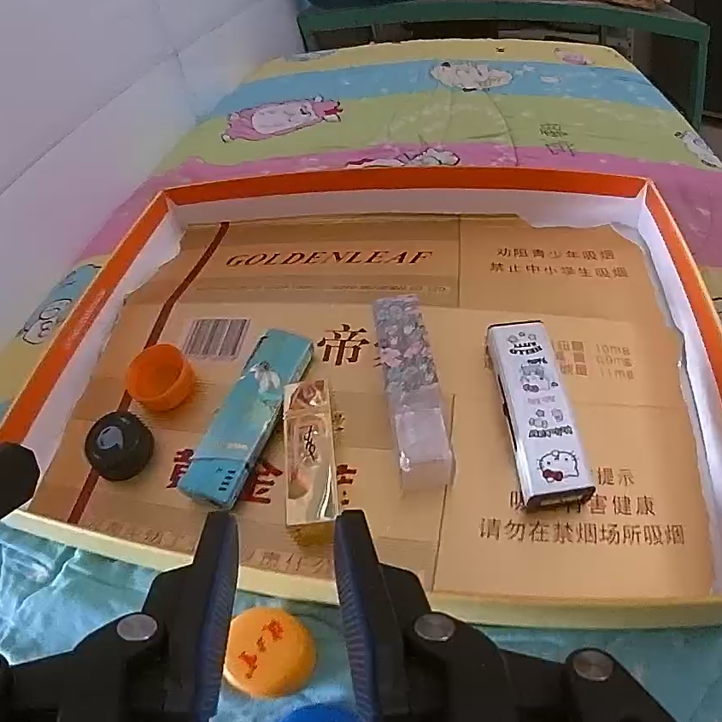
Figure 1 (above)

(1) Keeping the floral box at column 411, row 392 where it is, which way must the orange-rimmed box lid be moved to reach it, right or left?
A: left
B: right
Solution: A
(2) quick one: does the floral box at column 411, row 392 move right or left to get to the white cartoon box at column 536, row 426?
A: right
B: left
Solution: A
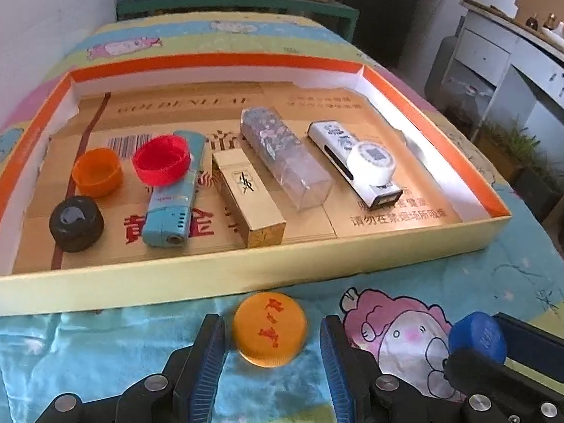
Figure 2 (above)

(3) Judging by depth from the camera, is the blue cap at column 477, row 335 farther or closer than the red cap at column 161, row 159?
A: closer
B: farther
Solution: A
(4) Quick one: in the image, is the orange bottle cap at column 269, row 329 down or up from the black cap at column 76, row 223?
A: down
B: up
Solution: A
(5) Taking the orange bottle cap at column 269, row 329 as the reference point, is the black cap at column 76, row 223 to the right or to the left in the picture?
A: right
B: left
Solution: B
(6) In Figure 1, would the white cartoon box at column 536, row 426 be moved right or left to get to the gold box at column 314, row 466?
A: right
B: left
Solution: B
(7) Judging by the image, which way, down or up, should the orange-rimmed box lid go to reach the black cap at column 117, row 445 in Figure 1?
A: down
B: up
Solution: A
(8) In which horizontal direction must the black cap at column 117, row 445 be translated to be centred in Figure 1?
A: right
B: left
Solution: A
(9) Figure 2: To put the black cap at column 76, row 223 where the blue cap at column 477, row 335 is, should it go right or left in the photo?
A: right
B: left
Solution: A
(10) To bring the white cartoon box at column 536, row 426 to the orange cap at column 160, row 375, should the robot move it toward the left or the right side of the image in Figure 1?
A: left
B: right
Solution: A
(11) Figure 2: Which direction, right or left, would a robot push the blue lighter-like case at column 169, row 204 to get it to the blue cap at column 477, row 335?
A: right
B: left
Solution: A
